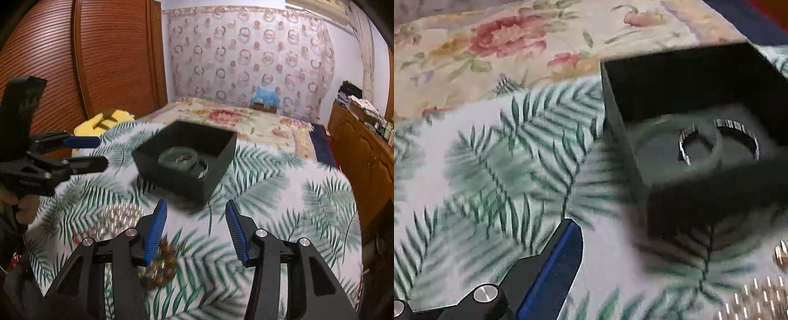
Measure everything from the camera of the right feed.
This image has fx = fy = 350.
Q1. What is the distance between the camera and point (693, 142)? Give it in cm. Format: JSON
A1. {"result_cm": 25.6}

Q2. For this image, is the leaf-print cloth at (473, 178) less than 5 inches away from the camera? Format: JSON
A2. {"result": false}

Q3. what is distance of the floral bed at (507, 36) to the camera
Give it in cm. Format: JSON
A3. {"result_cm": 108.6}

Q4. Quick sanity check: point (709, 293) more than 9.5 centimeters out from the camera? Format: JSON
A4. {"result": true}

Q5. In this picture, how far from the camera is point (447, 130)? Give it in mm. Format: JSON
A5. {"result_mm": 314}

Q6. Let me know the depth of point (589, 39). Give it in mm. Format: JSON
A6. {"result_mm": 1024}

